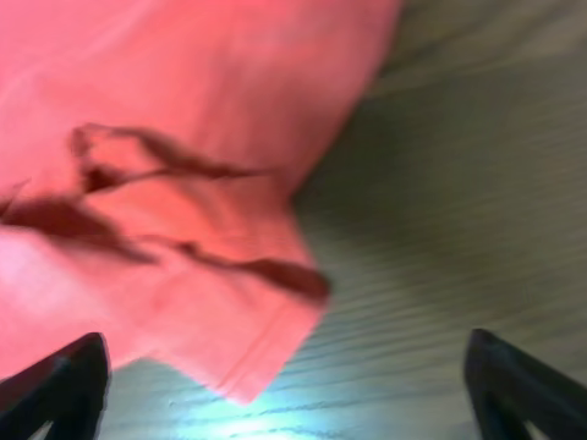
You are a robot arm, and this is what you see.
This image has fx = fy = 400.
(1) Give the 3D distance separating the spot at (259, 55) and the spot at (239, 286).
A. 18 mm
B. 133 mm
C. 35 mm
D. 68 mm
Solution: B
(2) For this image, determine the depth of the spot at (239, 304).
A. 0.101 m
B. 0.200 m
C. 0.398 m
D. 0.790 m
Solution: B
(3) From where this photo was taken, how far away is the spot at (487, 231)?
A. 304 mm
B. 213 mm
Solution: B
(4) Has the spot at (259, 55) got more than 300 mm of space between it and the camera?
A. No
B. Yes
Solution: A
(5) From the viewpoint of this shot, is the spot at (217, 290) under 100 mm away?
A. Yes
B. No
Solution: B
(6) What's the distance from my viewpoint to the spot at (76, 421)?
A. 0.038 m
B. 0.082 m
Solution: B
